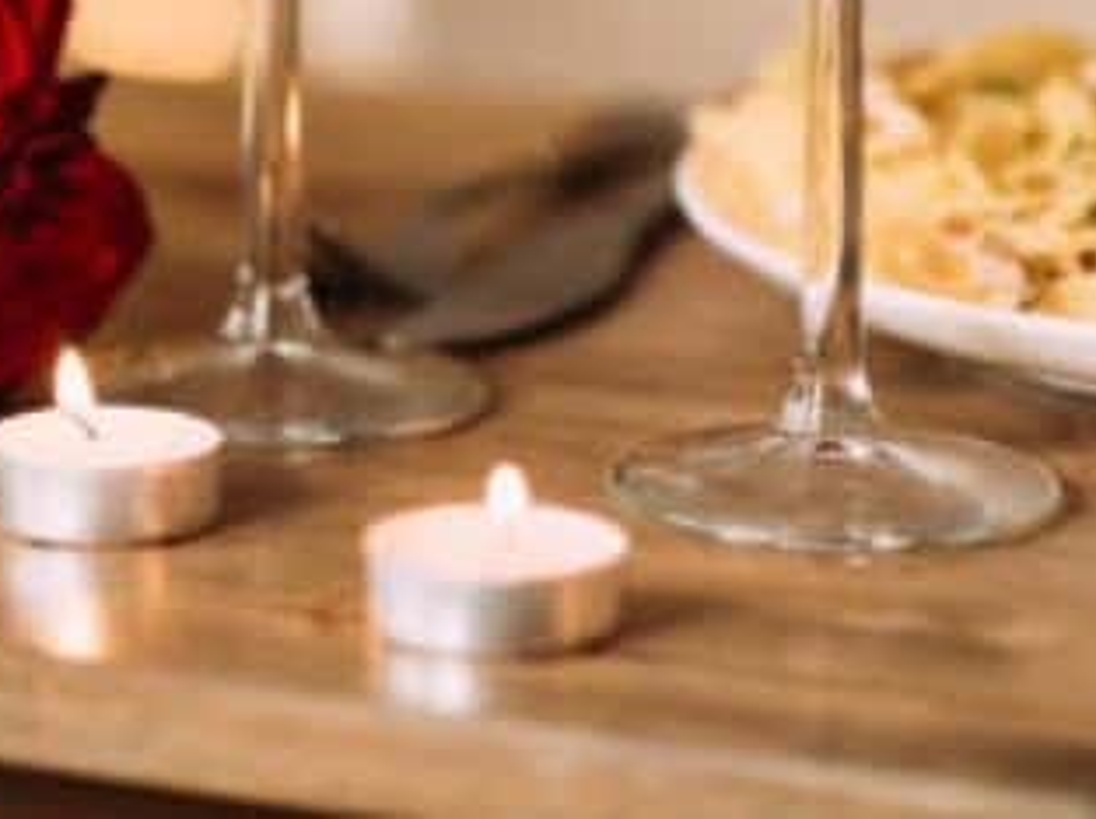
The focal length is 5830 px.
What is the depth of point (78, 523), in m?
0.903
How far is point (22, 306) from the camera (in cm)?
98.8
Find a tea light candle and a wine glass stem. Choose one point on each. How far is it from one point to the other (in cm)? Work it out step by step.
Tea light candle: pixel (495, 575), depth ≈ 84.7 cm
Wine glass stem: pixel (831, 218), depth ≈ 93.5 cm
Difference across the image ≈ 8.0 cm
Depth difference = 93.5 - 84.7 = 8.8 cm
Total distance = √(difference across the image² + depth difference²) = √(8.0² + 8.8²) = 11.9 cm
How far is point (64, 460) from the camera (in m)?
0.906
